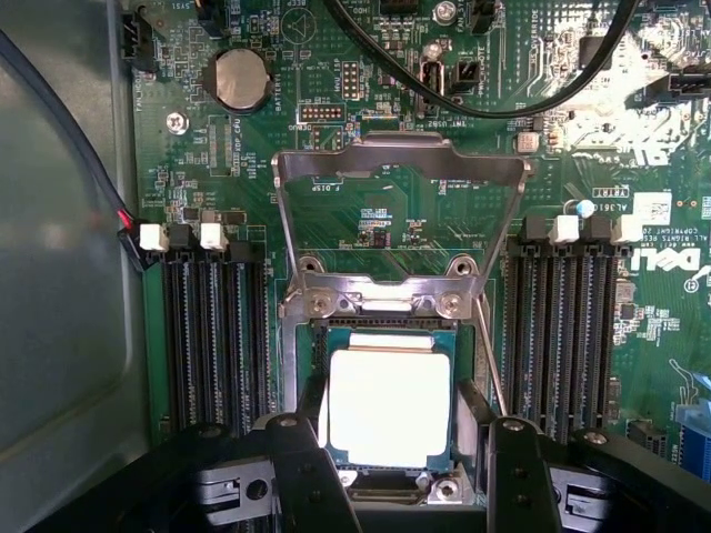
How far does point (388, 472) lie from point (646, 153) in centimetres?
14.7

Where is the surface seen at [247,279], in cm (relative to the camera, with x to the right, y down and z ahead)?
(-3.9, 0.3, 15.9)

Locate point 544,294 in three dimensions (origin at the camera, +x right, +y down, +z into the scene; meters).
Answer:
(0.068, 0.008, 0.155)

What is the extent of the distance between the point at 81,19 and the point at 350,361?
0.442ft

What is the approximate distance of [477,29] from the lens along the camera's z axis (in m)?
0.14

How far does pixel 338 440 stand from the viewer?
14.1 cm

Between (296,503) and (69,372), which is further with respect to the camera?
(69,372)

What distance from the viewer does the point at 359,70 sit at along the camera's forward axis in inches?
5.99

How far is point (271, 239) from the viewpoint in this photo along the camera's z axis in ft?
0.53

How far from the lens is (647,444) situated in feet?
0.50

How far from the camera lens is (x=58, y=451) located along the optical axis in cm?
12.3

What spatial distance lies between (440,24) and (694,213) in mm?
111

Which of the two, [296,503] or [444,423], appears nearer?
[296,503]

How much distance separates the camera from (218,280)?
15.9cm

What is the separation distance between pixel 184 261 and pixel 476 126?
0.11 meters

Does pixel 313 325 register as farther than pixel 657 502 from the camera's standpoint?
Yes

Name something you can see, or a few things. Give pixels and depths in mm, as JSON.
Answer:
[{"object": "open socket", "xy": [383, 302], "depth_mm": 154}]

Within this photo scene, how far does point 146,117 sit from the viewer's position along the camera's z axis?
15.6 cm
